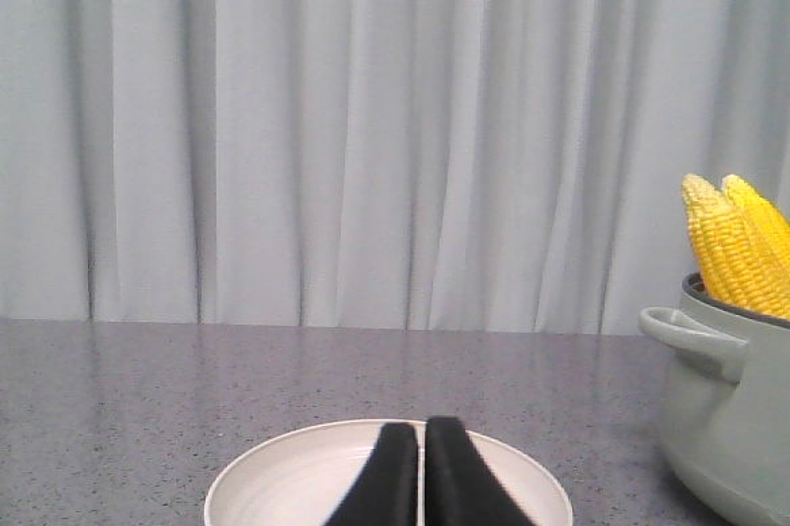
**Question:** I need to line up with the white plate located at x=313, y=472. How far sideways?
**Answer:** Left 6.3 cm.

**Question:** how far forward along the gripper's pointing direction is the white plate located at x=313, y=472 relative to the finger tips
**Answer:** 25.1 cm.

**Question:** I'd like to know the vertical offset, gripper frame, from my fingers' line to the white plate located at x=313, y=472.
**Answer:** Down 18.7 cm.

